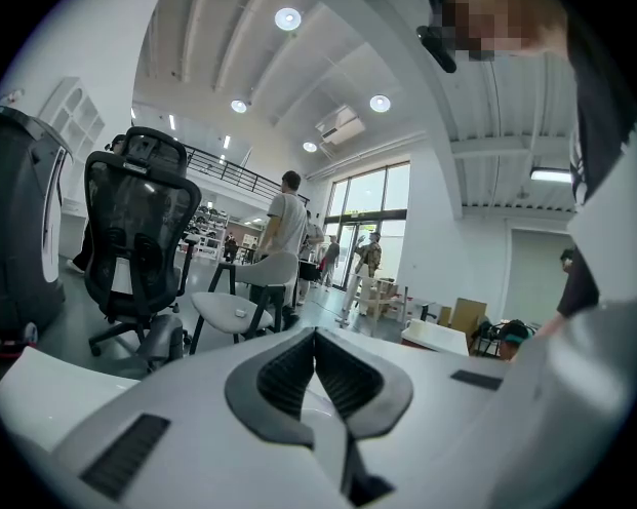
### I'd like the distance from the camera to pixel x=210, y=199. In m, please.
4.292 metres

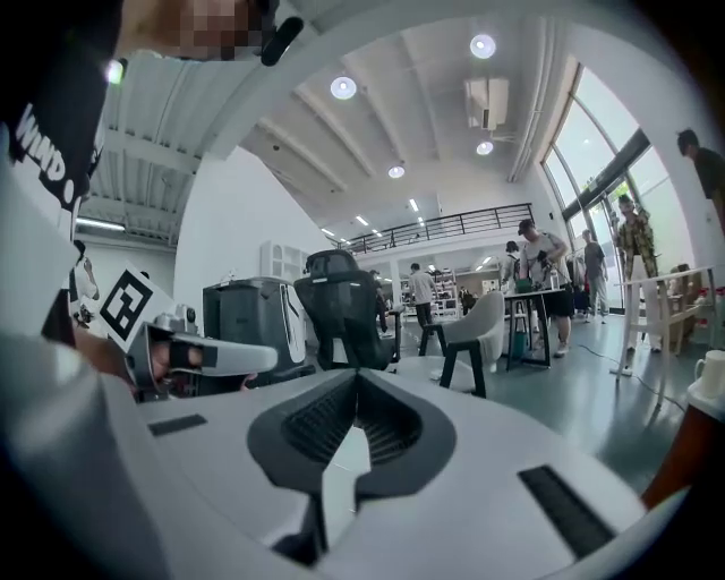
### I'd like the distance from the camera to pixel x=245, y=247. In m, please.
2.254 metres

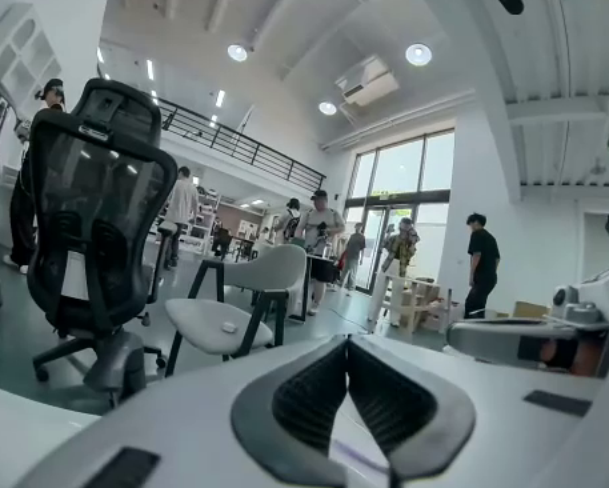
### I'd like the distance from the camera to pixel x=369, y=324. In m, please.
2.492 metres

